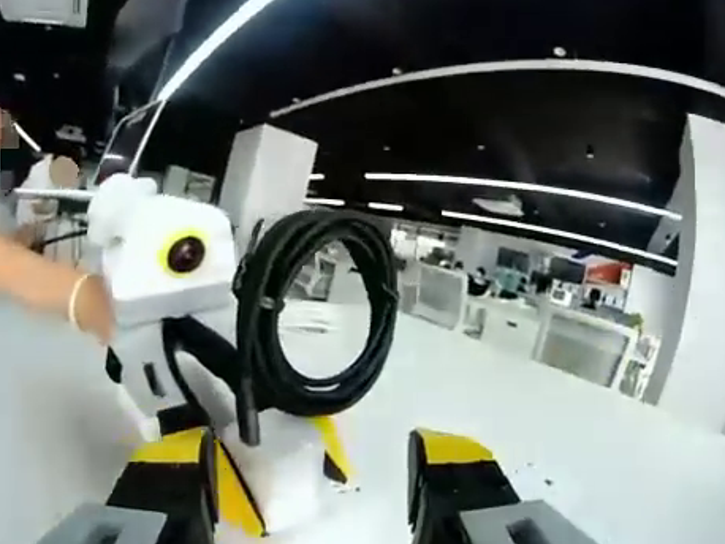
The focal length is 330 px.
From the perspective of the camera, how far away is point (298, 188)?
4562 mm

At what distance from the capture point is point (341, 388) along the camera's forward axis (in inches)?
5.74

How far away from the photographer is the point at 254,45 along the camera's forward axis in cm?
256.8

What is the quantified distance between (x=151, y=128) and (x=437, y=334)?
0.837m

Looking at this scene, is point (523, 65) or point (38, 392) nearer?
point (38, 392)

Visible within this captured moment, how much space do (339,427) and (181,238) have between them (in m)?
0.227

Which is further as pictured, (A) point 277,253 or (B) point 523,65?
(B) point 523,65

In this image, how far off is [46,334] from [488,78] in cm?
329.3

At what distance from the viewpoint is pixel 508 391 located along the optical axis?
1.615 ft

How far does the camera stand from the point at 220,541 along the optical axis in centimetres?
12.4

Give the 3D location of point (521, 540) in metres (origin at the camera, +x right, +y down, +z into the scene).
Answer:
(0.042, 0.062, 0.054)

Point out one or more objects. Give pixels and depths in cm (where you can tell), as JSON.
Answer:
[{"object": "charger", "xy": [250, 415], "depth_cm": 10.8}, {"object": "cable coil", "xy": [315, 313]}]

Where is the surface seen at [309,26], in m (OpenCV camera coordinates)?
(-0.361, -2.113, 2.269)

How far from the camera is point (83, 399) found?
0.630 feet

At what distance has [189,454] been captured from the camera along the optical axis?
80 millimetres

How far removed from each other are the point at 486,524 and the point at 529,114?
365.4 centimetres

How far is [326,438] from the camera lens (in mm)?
131

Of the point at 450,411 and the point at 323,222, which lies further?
the point at 450,411
